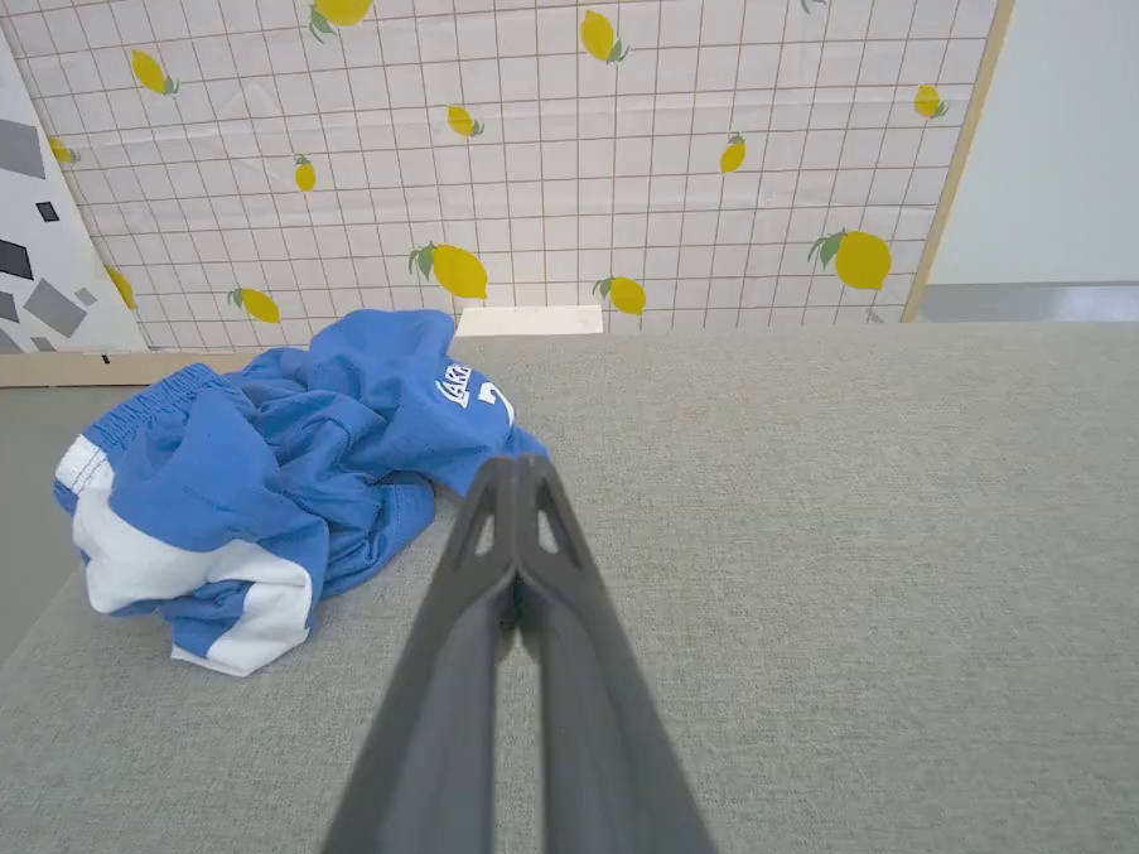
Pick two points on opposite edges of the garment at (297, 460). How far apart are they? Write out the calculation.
Real size ≈ 19.3 cm
Edge pixels: (93, 606), (446, 355)
Apparent size = √((446 − 93)² + (606 − 355)²) = 433 px
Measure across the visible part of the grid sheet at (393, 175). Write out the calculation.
Real size ≈ 122.2 cm
Edge pixels: (67, 175), (945, 175)
Apparent size = 945 − 67 = 878 px
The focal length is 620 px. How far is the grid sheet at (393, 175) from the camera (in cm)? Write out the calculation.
Depth = focal length × real size / apparent size = 620 × 122.2 / 878 = 86.3 cm
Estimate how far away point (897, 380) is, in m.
0.365
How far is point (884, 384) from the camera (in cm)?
36.4
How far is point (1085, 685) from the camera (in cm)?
20.9
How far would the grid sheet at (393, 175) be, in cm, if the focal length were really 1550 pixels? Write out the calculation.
Depth = focal length × real size / apparent size = 1550 × 122.2 / 878 = 215.7 cm
